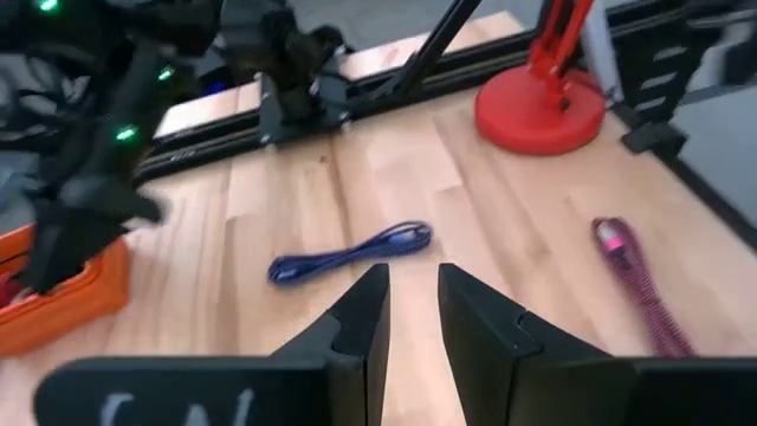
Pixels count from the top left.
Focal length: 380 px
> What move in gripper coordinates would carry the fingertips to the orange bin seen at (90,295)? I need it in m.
0.295 m to the left, 0.143 m down, 0.224 m forward
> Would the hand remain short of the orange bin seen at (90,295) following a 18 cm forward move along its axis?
yes
